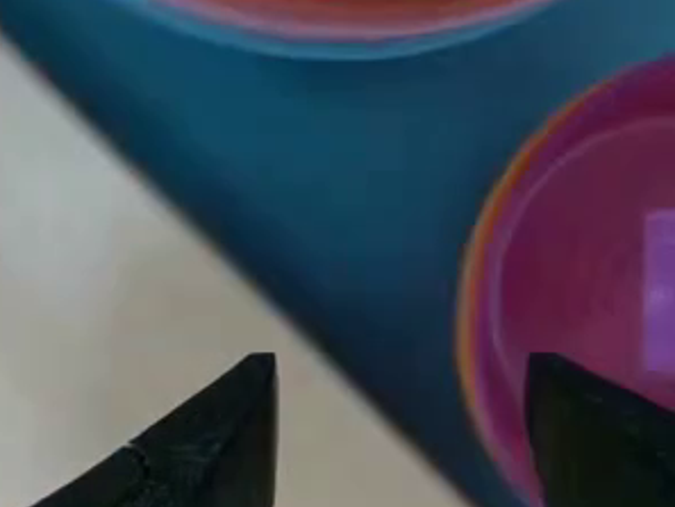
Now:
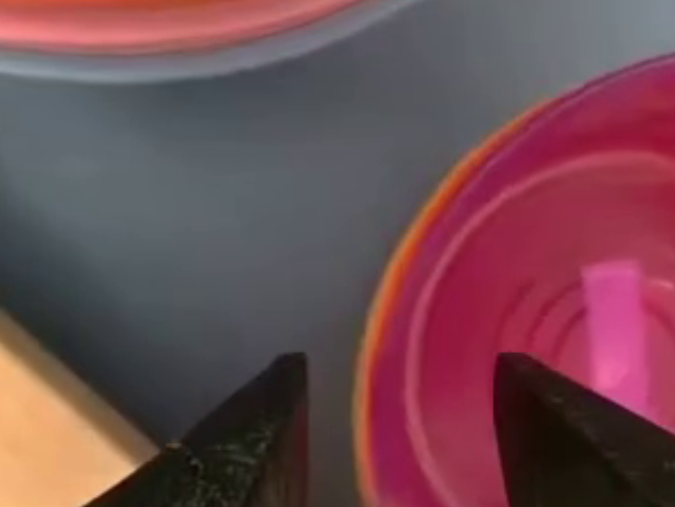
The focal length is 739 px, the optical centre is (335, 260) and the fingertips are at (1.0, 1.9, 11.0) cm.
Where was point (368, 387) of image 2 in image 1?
[470, 307]
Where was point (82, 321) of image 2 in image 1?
[240, 237]
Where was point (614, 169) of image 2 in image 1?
[674, 130]
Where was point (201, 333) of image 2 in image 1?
[333, 252]
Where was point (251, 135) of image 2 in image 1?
[379, 96]
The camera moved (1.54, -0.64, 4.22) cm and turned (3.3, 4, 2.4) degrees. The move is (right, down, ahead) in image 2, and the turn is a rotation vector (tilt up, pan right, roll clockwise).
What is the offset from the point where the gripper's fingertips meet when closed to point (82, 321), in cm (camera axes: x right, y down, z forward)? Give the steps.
In image 1: (240, 237)
Lens distortion: small
With the camera's turn undone = (240, 237) rotated by (-3.3, -4, -2.4) degrees = (187, 285)
Parallax in x = 187 - 82 = 105 px
Pixels from centre = 187 - 335 = -148 px
Depth = (focal length × move right - pixels from centre × move ahead) / parallax = (739 × 1.54 - (-148) × 4.22) / 105 = (1138.06 - (-624.56)) / 105 = 1762.62 / 105 = 16.8 cm
Right of the camera = (x - centre x) × depth / focal length = (82 - 335) × 16.8 / 739 = -5.8 cm
Down from the camera = (y - centre y) × depth / focal length = (321 - 260) × 16.8 / 739 = 1.4 cm
Offset = (right, down, depth) - fingertips = (-5.8, 1.4, 16.8) - (1.0, 1.9, 11.0) = (-6.8, -0.5, 5.8) cm
Between the fingers? no
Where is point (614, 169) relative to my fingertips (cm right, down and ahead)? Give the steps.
In image 1: (674, 130)
Lens distortion: small
With the camera's turn undone = (674, 130) rotated by (-3.3, -4, -2.4) degrees = (606, 164)
Parallax in x = 606 - 614 = -8 px, too small to triangulate
Depth by eye ≈ 13.1 cm
Right of the camera = (x - centre x) × depth / focal length = (614 - 335) × 13.1 / 739 = 4.9 cm
Down from the camera = (y - centre y) × depth / focal length = (169 - 260) × 13.1 / 739 = -1.6 cm
Offset = (right, down, depth) - fingertips = (4.9, -1.6, 13.1) - (1.0, 1.9, 11.0) = (3.9, -3.5, 2.1) cm
Between the fingers? no
